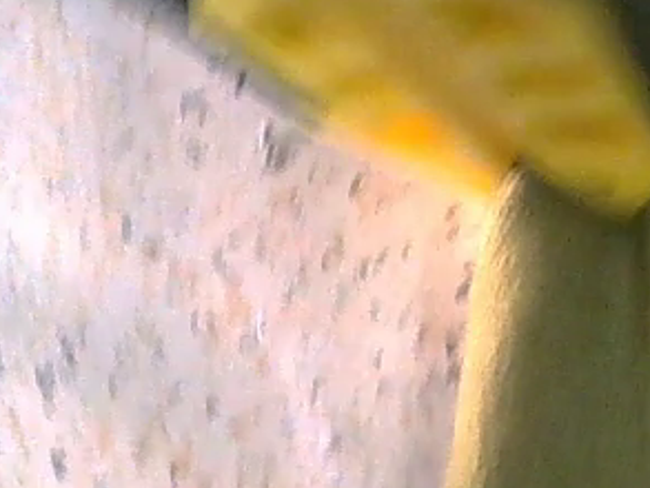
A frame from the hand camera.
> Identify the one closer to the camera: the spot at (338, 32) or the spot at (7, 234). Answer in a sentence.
It looks like the spot at (338, 32) is nearer.
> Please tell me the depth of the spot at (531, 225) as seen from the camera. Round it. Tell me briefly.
Roughly 10 centimetres from the viewpoint.
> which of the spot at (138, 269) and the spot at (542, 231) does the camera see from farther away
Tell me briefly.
Farther: the spot at (138, 269)
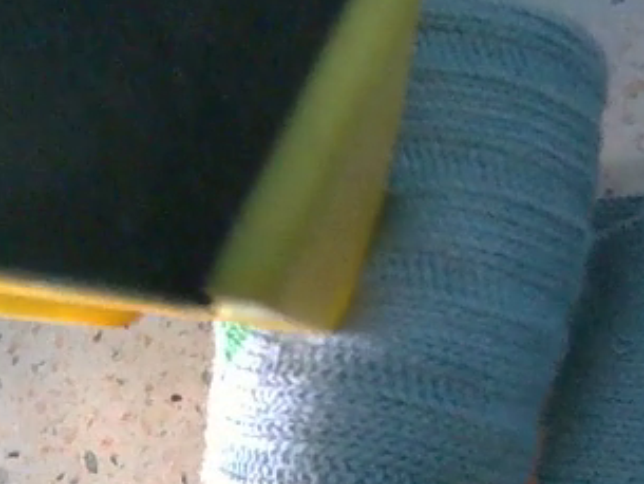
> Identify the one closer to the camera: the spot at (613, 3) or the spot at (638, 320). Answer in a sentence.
It looks like the spot at (638, 320) is nearer.
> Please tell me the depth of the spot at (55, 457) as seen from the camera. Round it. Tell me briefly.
Roughly 15 centimetres from the viewpoint.
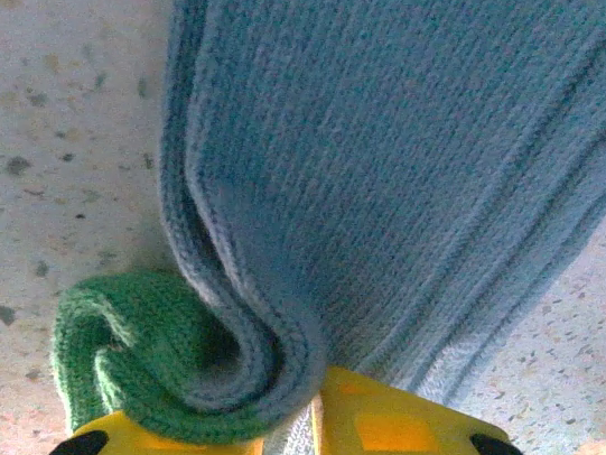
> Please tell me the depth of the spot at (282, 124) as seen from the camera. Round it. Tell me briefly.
Roughly 7 centimetres from the viewpoint.
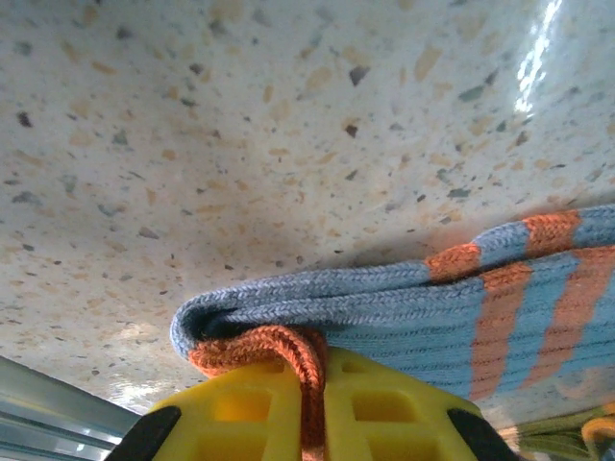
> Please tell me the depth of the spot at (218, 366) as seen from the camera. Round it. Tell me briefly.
Roughly 8 centimetres from the viewpoint.
